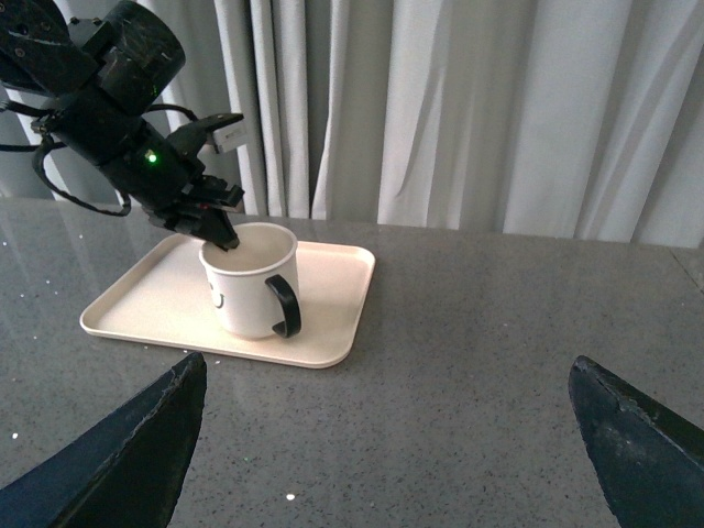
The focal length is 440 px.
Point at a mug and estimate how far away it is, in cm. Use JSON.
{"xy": [253, 277], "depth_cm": 39.1}
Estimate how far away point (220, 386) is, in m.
0.404
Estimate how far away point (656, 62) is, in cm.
47.6
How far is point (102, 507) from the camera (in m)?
0.064
